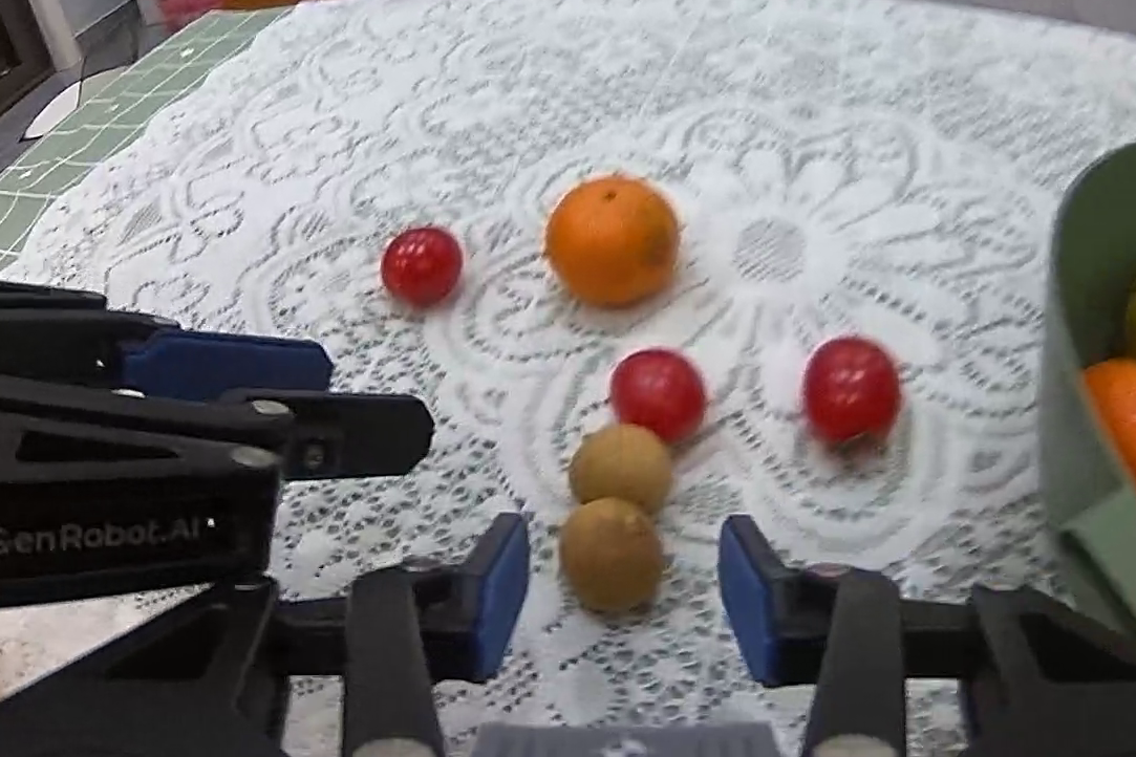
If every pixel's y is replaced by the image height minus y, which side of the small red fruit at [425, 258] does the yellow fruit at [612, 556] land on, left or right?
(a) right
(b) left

a

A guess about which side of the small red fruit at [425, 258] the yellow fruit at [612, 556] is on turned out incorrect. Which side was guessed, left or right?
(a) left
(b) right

a

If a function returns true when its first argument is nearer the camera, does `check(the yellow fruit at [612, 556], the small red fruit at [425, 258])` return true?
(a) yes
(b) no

a

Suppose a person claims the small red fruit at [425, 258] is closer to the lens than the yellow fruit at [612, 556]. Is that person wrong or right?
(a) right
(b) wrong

b

